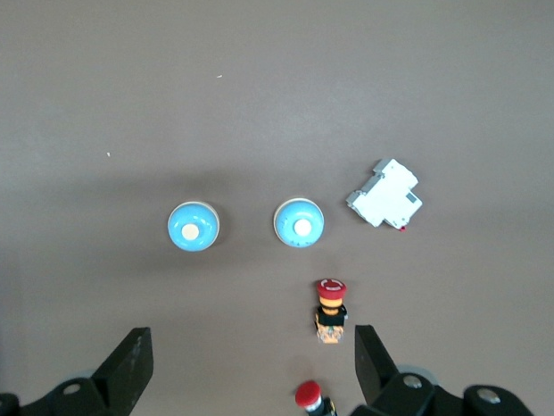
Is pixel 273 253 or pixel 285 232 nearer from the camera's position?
pixel 285 232

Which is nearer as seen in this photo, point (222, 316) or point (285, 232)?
point (285, 232)

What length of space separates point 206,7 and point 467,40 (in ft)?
1.059

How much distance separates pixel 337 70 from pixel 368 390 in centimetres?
38.1

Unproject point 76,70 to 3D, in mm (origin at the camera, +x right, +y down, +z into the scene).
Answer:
(-239, -164, 406)

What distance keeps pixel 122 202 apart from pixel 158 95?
0.140 m

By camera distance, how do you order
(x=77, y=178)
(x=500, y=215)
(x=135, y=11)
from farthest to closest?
(x=500, y=215) > (x=77, y=178) > (x=135, y=11)

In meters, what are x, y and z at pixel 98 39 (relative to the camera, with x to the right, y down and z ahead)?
(-0.211, -0.199, 0.402)

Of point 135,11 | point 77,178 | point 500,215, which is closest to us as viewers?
point 135,11

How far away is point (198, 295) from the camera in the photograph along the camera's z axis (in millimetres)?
459

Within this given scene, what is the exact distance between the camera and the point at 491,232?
467 mm

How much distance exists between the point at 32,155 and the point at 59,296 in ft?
0.603

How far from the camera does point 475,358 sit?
1.629 feet

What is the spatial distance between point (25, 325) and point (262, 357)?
12.55 inches

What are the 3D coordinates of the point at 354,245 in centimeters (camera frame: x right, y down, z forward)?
(10.3, 5.0, 46.0)

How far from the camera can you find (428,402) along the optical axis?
9.6 cm

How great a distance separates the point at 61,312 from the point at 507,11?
686 millimetres

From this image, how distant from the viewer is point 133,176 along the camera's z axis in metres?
0.430

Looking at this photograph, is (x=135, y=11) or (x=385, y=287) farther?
(x=385, y=287)

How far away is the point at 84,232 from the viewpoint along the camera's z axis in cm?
43.7

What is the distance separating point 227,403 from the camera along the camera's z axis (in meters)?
0.487

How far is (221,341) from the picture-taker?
0.471 metres

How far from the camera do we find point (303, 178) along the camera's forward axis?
1.451 ft
